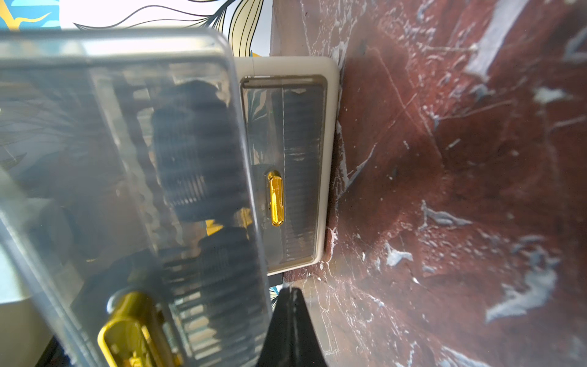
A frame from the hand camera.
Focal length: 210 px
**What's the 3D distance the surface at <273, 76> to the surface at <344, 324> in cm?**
Looks like 23.7 centimetres.

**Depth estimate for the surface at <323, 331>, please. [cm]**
30.1 centimetres from the camera.

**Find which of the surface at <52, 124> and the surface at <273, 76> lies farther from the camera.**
It would be the surface at <273, 76>.

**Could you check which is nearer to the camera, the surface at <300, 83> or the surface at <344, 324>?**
The surface at <300, 83> is nearer the lens.

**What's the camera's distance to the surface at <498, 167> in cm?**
7.3 centimetres or so.

